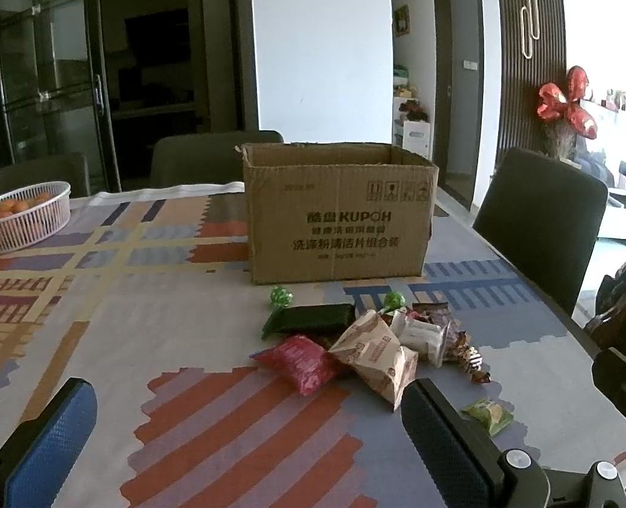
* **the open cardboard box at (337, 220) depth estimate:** 17 in
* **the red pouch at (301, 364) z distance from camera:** 12 in
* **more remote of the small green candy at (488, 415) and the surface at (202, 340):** the surface at (202, 340)
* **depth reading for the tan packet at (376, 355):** 12 in
